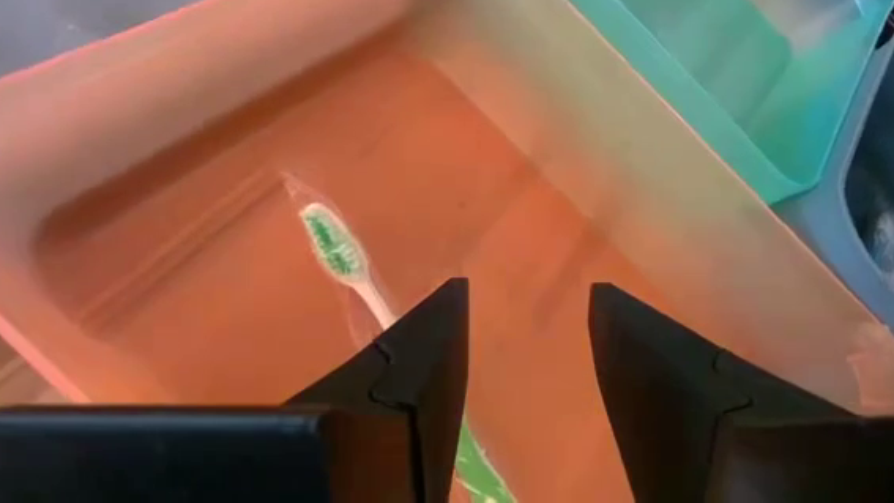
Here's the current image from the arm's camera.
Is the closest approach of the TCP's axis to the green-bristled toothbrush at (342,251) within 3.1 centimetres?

no

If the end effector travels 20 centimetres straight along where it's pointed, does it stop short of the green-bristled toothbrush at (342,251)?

no

